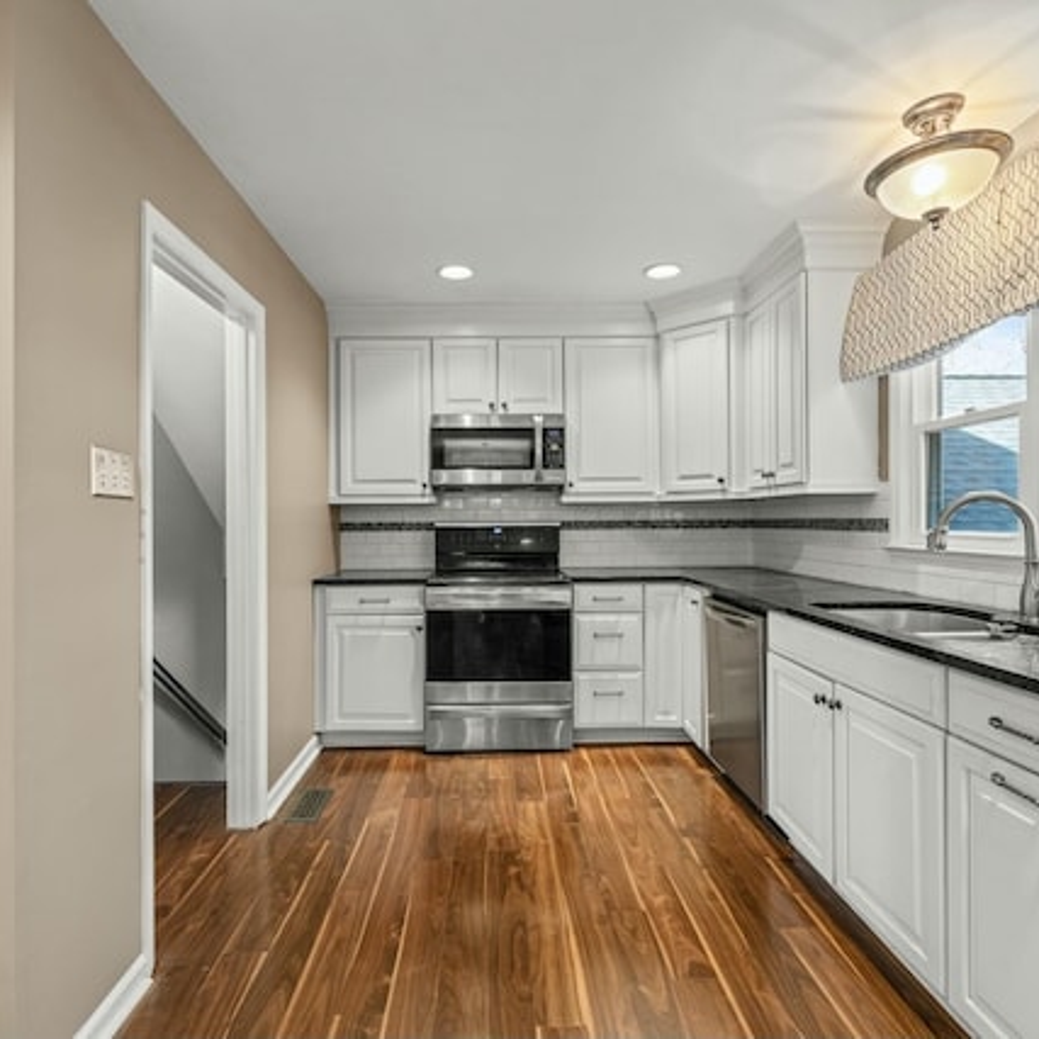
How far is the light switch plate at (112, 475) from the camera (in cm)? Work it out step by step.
Edges: (111, 449), (111, 498)
True size ≈ 11.8 cm
Apparent size = 498 − 449 = 49 px
Focal length ≈ 740 px
Depth = focal length × true size / apparent size = 740 × 11.8 / 49 = 178.2 cm
